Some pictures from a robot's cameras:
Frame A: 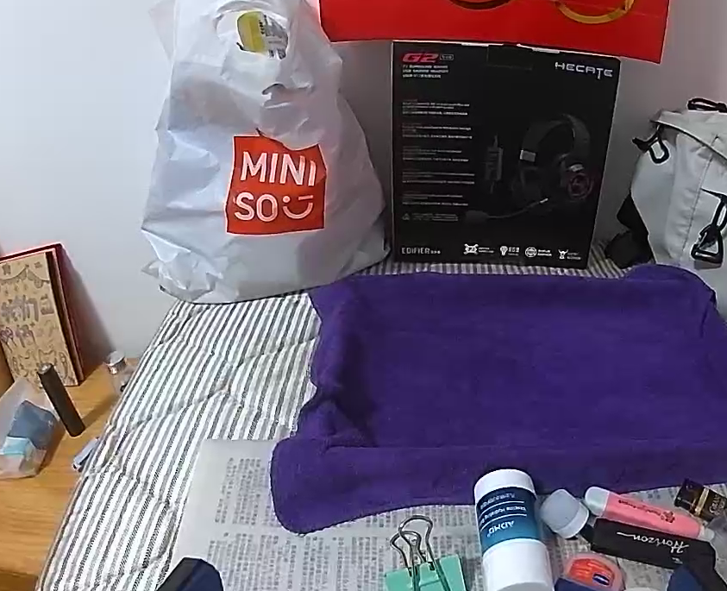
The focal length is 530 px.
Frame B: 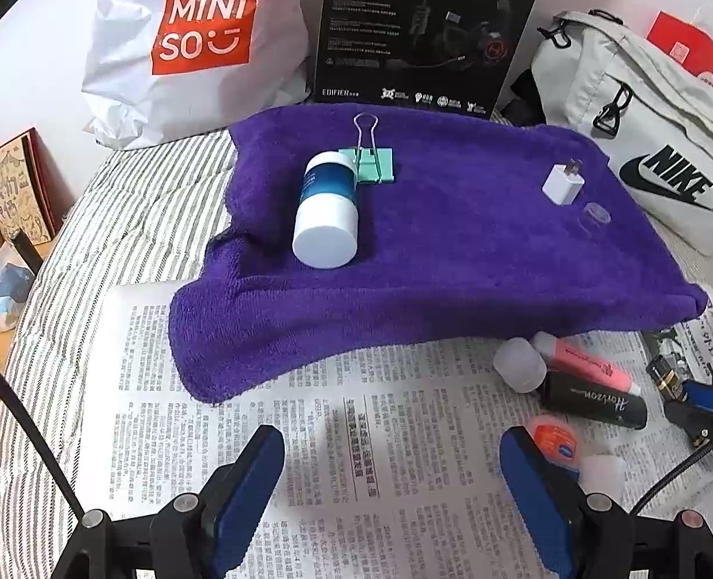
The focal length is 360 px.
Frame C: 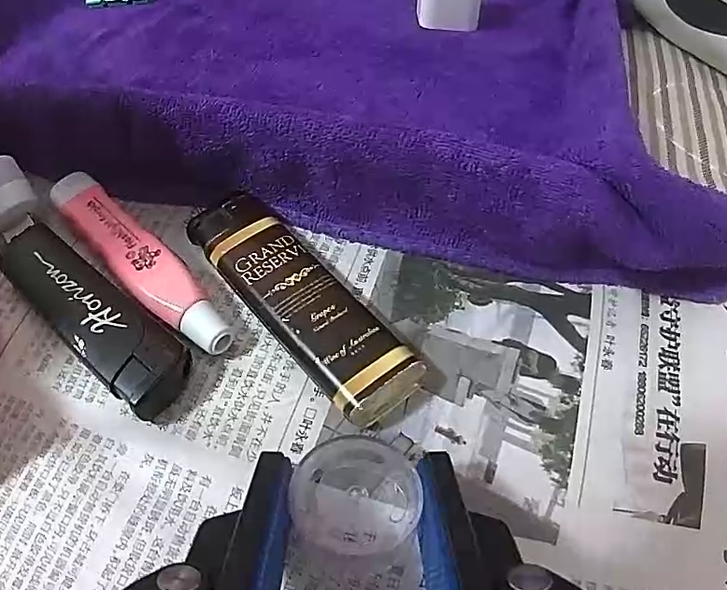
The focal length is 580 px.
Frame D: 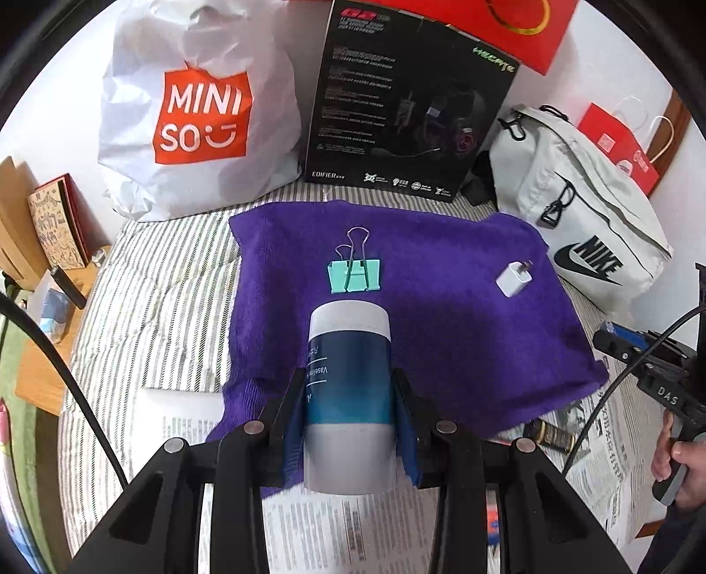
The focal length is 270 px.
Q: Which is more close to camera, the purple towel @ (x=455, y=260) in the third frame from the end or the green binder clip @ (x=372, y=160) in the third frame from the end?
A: The purple towel
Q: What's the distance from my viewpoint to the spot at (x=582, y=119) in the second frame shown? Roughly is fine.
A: Approximately 0.30 metres
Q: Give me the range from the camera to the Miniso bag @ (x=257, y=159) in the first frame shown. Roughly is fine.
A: Approximately 0.44 metres
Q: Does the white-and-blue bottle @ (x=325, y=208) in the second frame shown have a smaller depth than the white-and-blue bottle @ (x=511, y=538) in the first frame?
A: Yes
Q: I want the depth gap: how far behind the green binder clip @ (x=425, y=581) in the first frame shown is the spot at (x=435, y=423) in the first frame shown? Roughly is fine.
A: Approximately 0.11 metres
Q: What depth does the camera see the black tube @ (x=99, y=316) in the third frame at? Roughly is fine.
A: Approximately 0.14 metres
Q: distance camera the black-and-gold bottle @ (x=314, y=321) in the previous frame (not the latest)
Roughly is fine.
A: Approximately 0.14 metres
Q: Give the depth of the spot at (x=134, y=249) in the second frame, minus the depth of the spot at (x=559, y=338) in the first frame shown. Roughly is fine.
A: -0.21 metres
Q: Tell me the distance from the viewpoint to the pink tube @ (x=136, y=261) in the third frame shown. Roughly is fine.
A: Approximately 0.15 metres
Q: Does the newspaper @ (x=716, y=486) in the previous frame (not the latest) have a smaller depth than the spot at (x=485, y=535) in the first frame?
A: Yes
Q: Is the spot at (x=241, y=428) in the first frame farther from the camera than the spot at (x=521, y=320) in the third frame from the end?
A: Yes
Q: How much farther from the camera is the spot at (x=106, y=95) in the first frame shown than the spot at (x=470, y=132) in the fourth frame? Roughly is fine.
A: 0.34 metres
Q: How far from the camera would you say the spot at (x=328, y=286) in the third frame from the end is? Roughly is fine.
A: Approximately 0.20 metres
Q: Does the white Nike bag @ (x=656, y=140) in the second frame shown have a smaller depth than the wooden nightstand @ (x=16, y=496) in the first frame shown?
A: Yes
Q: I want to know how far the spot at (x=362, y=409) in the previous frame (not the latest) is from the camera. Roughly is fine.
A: Approximately 0.13 metres
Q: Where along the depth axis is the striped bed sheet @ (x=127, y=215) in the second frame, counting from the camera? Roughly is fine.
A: Approximately 0.24 metres
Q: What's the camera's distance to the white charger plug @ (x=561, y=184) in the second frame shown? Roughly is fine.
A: Approximately 0.27 metres
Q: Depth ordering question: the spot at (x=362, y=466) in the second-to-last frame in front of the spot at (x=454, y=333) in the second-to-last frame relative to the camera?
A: Yes
